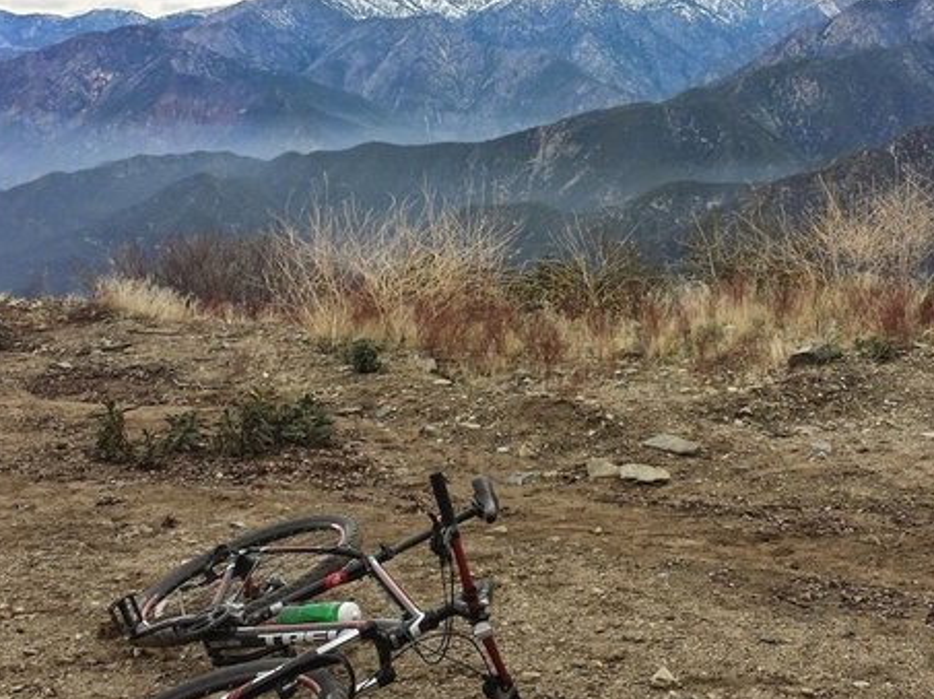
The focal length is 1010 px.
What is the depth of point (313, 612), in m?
3.71
